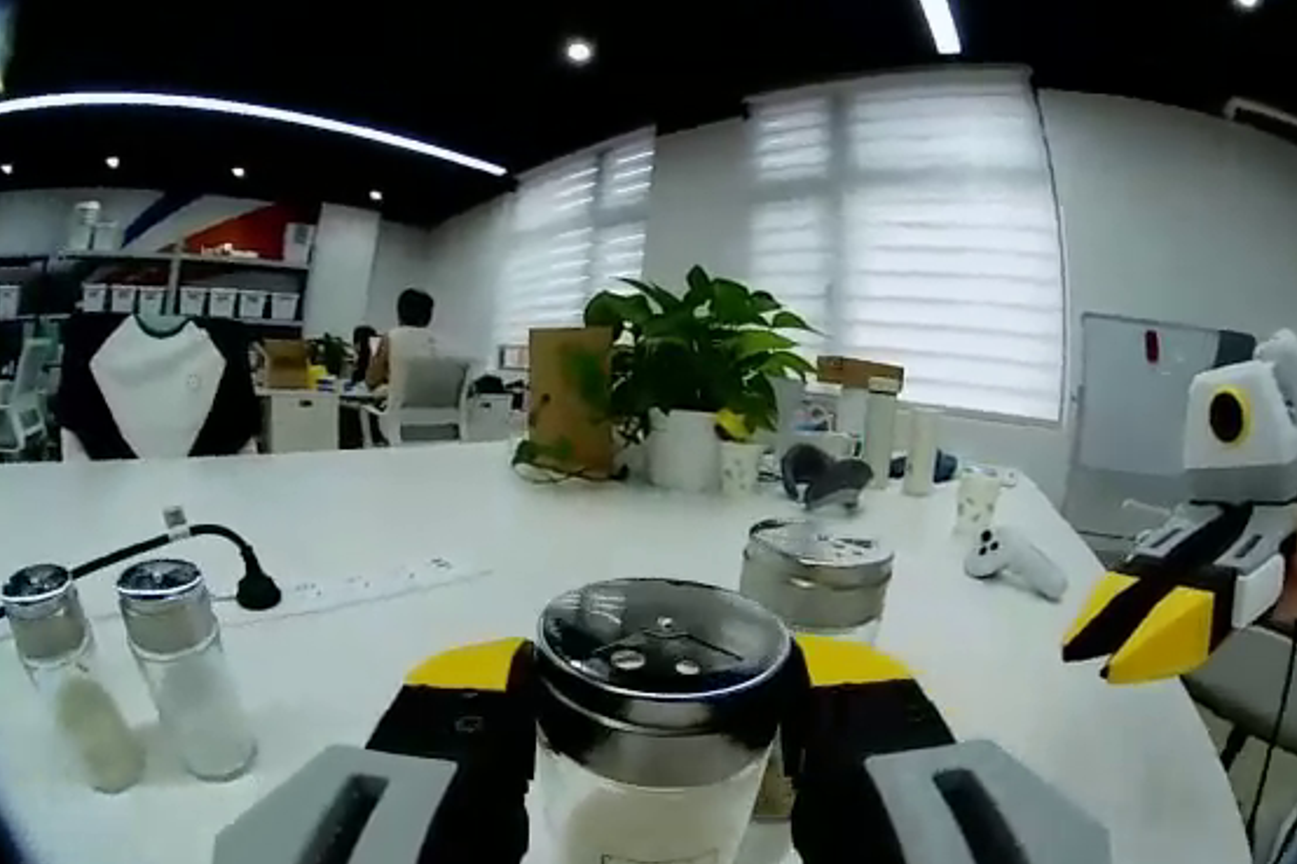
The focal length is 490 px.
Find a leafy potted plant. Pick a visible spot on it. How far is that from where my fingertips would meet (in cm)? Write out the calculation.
Where the fingertips would meet: at (652, 614), depth: about 12.4 cm
Leafy potted plant: at (701, 354), depth: about 74.5 cm
Ahead = object depth - fingertip depth = 74.5 - 12.4 = 62.1 cm
Right of the fingertips: about 6.1 cm
Down from the fingertips: about -15.7 cm
Straight-line distance = sqrt(ahead^2 + right^2 + down^2) = sqrt(62.1^2 + 6.1^2 + (-15.7)^2) = 64.3 cm
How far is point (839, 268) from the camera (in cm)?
226.0
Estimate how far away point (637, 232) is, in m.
3.109
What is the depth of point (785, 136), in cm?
238.5
